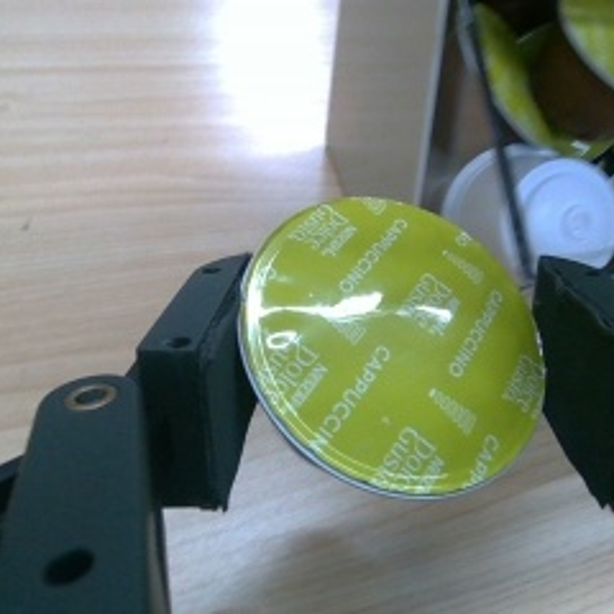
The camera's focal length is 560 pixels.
The yellow-green foil lid @ (392, 349) has a depth from the camera of 7.9 cm.
Width-wise, the yellow-green foil lid @ (392, 349) comes in at 4.8 cm.
